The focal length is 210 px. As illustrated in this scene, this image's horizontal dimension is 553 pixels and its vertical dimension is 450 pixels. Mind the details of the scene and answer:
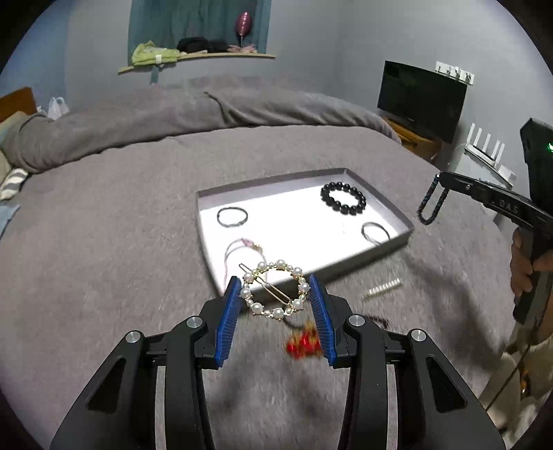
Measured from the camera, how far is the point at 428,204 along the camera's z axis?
386 mm

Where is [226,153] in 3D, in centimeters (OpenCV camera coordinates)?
(-12.4, -18.6, 49.5)

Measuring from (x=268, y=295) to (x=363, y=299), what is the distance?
0.111 metres

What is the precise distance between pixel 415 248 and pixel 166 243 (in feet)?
1.240

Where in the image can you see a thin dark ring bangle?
[232, 216]

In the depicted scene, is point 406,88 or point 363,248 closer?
point 363,248

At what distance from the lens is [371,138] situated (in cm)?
68.5

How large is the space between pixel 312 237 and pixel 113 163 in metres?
0.572

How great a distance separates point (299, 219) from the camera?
32.4 cm

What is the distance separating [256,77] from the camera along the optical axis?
44.50 inches

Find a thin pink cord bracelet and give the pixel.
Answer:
(241,249)

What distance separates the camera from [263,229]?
0.995 ft

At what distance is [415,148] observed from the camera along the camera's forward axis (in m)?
1.066

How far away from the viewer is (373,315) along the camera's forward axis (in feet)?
0.679

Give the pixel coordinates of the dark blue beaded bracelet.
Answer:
(430,204)

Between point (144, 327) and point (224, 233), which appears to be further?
point (224, 233)

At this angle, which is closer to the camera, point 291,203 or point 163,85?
point 291,203

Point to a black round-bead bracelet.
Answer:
[343, 200]

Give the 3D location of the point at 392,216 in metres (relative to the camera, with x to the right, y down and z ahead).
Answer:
(0.195, -0.021, 0.323)

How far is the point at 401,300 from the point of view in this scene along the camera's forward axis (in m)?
0.220

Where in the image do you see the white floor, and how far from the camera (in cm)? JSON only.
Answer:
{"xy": [401, 221], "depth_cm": 30.7}

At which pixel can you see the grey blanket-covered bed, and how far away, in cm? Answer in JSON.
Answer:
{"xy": [103, 277], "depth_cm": 21.6}

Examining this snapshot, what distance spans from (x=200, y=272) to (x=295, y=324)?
12.8 centimetres
